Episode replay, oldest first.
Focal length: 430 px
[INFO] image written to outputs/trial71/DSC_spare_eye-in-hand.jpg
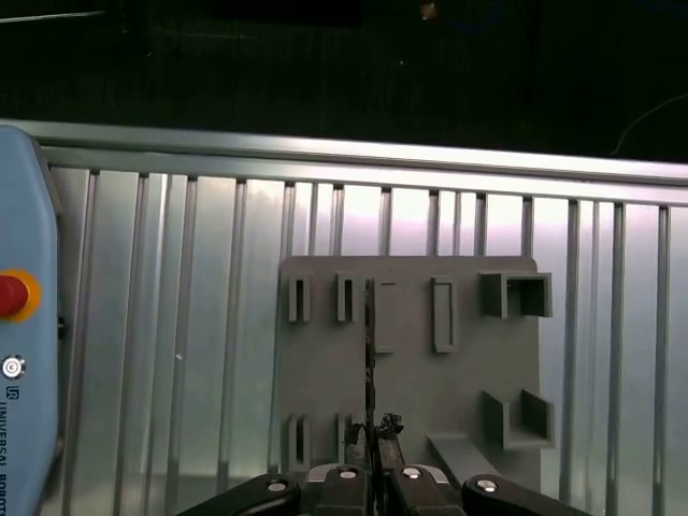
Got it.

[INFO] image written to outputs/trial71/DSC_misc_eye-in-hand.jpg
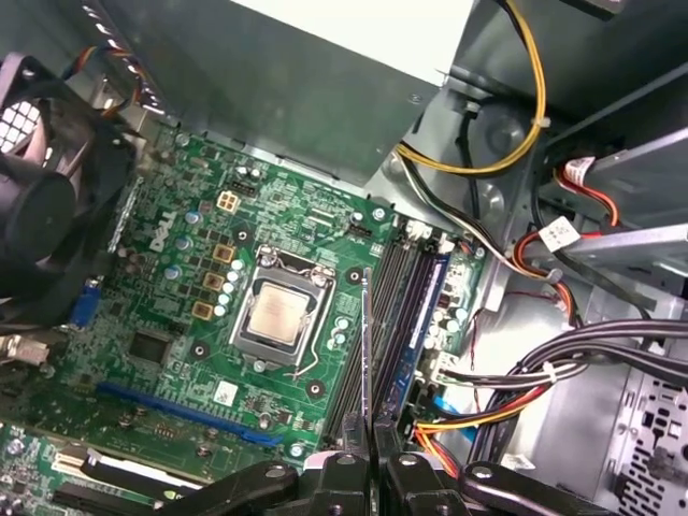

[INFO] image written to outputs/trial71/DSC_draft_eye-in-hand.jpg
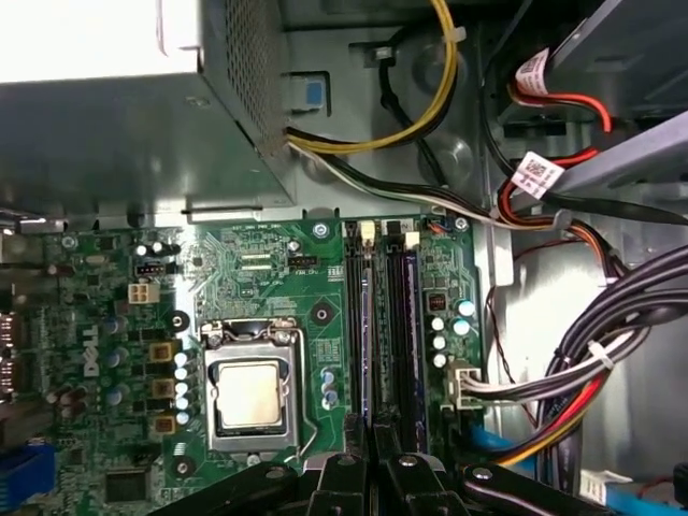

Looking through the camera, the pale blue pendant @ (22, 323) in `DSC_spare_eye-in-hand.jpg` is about 293 millimetres away.
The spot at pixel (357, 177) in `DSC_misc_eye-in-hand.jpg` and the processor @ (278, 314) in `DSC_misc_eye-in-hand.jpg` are 99 millimetres apart.
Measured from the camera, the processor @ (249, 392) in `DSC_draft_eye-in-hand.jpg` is 213 millimetres away.
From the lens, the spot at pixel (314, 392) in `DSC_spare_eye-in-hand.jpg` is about 336 millimetres away.
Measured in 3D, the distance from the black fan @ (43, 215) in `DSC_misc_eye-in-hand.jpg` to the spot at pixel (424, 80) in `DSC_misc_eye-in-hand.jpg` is 146 millimetres.
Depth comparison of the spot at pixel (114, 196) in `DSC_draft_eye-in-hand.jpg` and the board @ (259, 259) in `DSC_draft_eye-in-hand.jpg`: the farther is the board @ (259, 259) in `DSC_draft_eye-in-hand.jpg`.
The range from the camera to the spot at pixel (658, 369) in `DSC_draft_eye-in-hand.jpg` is 237 millimetres.
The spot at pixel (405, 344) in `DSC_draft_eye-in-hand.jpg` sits 211 millimetres from the camera.
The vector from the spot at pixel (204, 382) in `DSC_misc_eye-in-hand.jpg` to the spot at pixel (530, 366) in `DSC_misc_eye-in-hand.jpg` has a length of 191 millimetres.
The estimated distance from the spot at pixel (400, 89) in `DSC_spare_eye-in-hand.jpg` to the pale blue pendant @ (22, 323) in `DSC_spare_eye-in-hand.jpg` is 1094 millimetres.
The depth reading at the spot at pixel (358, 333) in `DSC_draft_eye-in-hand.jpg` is 217 millimetres.
